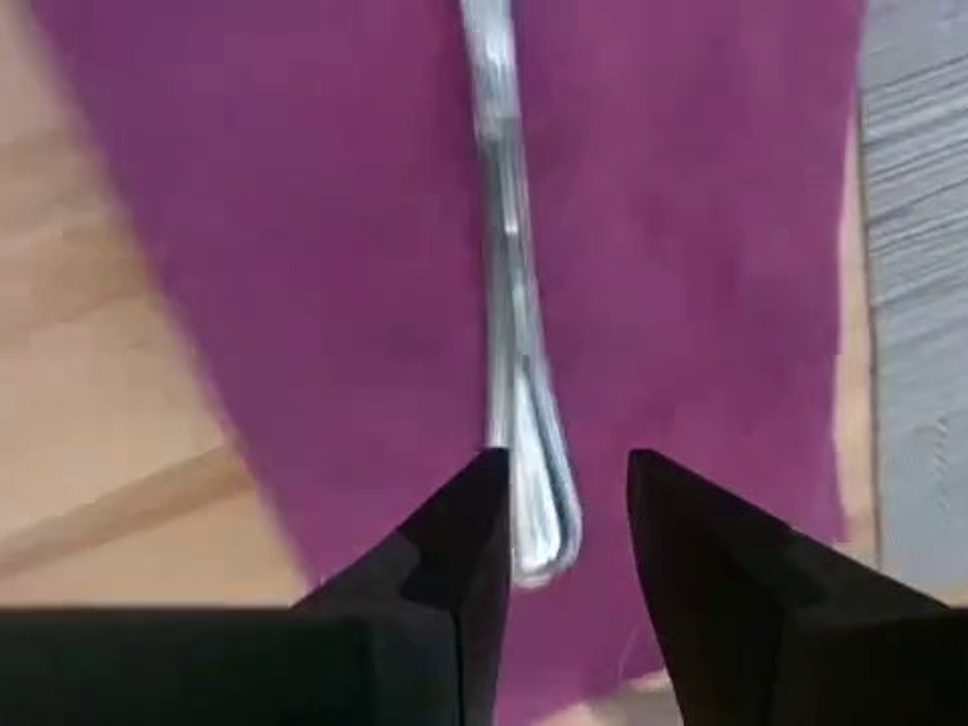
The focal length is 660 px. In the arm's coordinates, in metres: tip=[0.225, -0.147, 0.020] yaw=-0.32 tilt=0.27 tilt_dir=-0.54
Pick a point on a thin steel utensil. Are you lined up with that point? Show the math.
Thin steel utensil: at (525, 430)
Going straight down, the gripper lands at: (533, 409)
Error right in the picture ≈ -0.003 m
Error up in the picture ≈ -0.005 m
Picture right, in the arm's axes = (cos(yaw), sin(yaw)) = (cos(-0.32), sin(-0.32)) = (0.949, -0.315)
Picture up, in the arm's axes = (-sin(yaw), cos(yaw)) = (0.315, 0.949)
Move = error right * picture right + error up * picture up = -0.003 * (0.949, -0.315) + (-0.005) * (0.315, 0.949) = (-0.004, -0.004) m
Target = tip + move = (0.225, -0.147) + (-0.004, -0.004) = (0.221, -0.151) m
Length of the move = sqrt((-0.004)^2 + (-0.004)^2) = 0.006 m
Lined up (within 0.02 m)? 0.006 < 0.02, so yes
